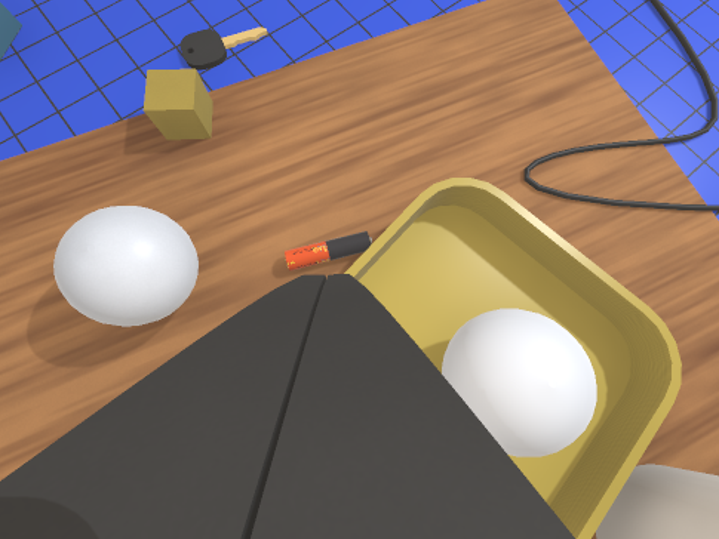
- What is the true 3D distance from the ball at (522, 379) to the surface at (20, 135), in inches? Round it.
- 11 inches
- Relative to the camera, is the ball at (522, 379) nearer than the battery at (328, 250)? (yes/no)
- yes
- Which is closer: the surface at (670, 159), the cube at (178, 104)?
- the cube at (178, 104)
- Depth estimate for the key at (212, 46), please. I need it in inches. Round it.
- 8 inches
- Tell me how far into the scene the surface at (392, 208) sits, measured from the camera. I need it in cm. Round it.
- 20 centimeters
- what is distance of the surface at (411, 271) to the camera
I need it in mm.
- 184 millimeters
